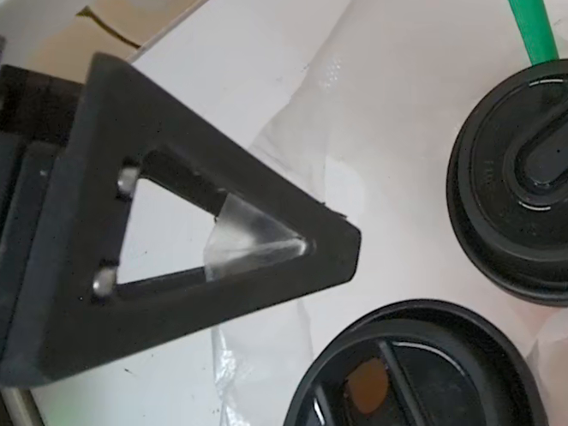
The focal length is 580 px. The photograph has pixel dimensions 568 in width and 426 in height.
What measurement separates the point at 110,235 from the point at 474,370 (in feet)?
0.337

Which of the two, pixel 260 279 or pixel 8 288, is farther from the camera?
pixel 260 279

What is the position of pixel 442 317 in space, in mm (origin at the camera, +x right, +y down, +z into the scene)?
(51, 32, 187)

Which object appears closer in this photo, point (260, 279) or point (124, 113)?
point (124, 113)

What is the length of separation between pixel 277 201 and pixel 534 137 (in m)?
0.091

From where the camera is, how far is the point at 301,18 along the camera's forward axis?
543 millimetres

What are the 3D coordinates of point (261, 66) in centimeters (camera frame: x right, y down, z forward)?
(-1.5, -12.1, 54.0)

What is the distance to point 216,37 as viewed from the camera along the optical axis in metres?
0.583

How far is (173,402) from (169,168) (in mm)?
292

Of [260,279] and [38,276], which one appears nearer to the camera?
[38,276]

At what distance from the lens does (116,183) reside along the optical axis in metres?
0.164

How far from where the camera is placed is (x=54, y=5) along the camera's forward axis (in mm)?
194

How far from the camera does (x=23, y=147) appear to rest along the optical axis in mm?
152

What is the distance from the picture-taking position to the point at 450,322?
0.185 meters

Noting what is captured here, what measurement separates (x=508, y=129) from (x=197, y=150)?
106 millimetres

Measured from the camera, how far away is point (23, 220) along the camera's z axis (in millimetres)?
152

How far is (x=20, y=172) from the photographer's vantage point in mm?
152
